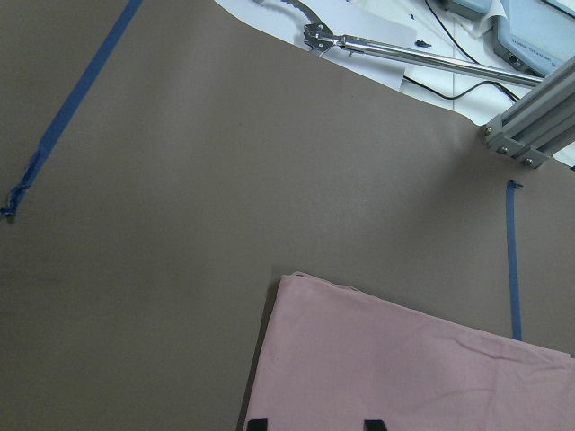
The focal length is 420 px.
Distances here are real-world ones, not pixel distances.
<question>I'd like to know the distance between the point at (x=259, y=70) and the point at (x=216, y=310).</question>
<answer>About 22.4 cm</answer>
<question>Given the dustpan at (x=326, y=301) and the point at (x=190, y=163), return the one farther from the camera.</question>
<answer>I don't see any dustpan in this image.</answer>
<question>please estimate depth for the aluminium post at (x=529, y=135)</question>
<answer>About 41.1 cm</answer>
<question>How far off is the point at (x=282, y=264) from whoever took this picture?</question>
<answer>About 31.4 cm</answer>
